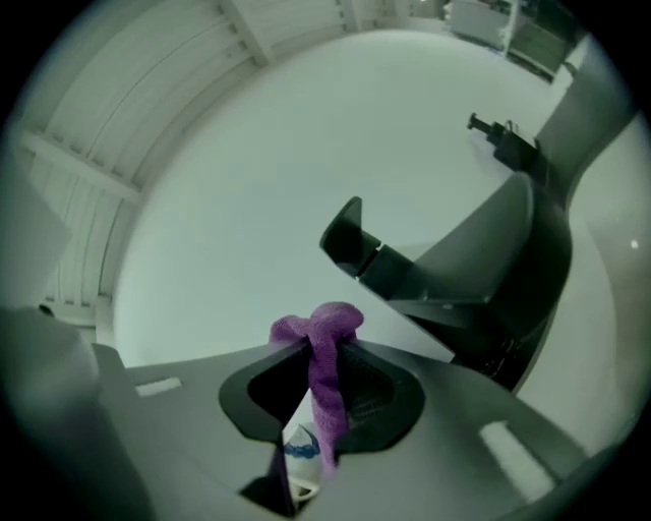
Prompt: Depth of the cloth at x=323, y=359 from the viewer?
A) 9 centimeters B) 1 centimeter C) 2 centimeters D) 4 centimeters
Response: A

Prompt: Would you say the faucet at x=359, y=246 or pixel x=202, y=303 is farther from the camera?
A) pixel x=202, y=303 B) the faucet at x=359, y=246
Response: A

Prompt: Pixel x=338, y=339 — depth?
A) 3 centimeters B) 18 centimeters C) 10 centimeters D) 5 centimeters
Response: C

